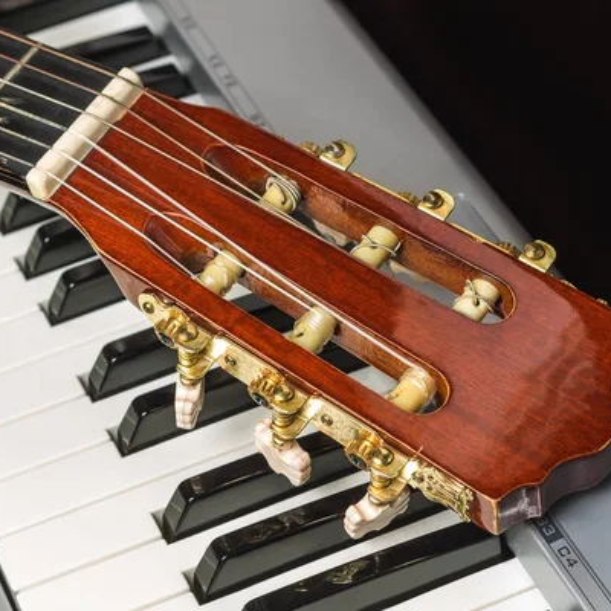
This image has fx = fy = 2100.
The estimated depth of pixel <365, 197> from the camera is 65.2 centimeters.
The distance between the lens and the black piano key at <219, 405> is 68.4 centimeters.
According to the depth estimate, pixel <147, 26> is 79.9 centimeters from the camera.
